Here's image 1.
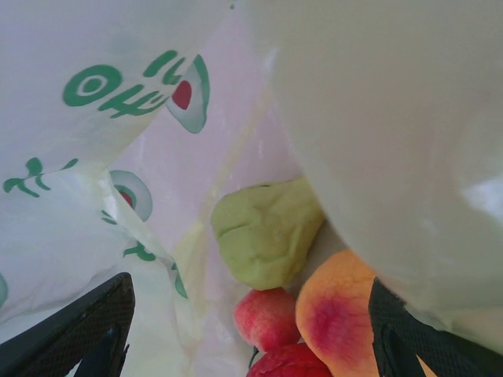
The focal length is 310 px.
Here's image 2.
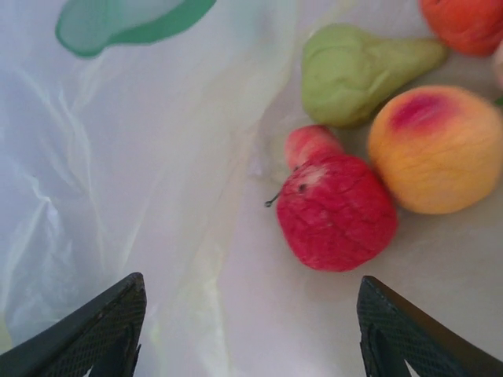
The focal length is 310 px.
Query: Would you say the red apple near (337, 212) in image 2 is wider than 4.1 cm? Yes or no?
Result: yes
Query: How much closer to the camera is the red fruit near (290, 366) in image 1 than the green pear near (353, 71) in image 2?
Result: 3.4 cm
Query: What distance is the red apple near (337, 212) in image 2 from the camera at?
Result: 16.2 cm
